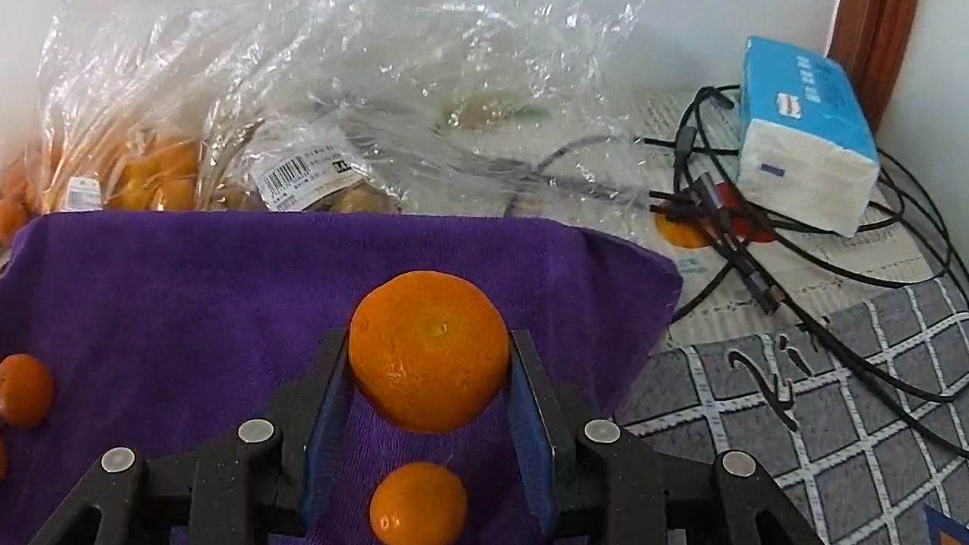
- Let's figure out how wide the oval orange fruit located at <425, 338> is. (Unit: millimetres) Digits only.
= 36
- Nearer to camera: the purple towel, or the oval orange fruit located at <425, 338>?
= oval orange fruit
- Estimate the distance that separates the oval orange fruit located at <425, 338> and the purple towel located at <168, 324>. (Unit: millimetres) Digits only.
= 177
